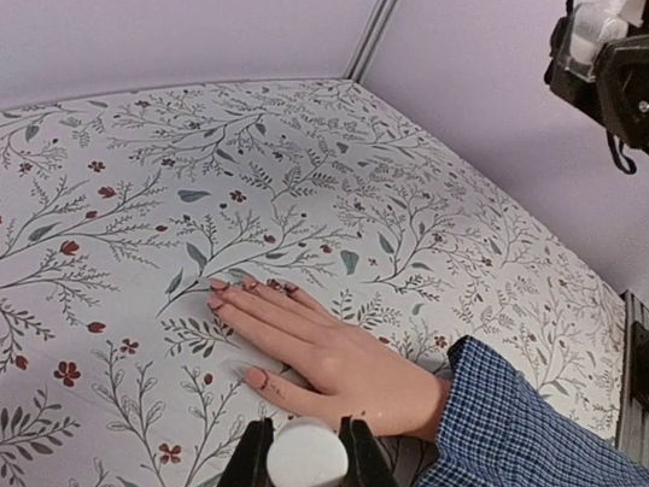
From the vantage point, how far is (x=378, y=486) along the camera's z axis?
0.065m

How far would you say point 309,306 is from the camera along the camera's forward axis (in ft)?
1.021

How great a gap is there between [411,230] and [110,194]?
32.7 centimetres

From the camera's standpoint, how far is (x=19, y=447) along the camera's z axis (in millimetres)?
163

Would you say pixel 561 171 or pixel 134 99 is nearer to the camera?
pixel 134 99

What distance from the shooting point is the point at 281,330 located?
271 mm

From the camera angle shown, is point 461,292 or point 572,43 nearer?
point 572,43

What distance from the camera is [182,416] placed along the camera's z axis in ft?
0.733

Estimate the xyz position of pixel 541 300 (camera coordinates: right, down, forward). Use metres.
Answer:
(0.281, 0.076, 0.482)

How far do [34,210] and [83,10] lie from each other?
26.6 cm

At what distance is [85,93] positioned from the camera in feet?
1.456

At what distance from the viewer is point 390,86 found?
842 mm

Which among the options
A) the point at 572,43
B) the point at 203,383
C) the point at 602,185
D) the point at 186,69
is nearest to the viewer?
the point at 572,43

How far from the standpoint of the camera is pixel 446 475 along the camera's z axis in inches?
8.20

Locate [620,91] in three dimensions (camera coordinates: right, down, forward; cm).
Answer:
(15.4, -7.7, 16.5)

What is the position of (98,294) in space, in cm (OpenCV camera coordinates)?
(-15.7, 3.7, 25.5)

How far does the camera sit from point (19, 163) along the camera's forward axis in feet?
0.992

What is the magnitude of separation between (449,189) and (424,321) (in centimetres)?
29.5

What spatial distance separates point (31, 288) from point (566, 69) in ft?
1.125

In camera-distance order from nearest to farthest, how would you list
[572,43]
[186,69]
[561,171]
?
[572,43], [186,69], [561,171]

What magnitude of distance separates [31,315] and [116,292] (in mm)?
64

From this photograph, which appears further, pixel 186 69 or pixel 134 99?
pixel 186 69

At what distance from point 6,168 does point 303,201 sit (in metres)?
0.301
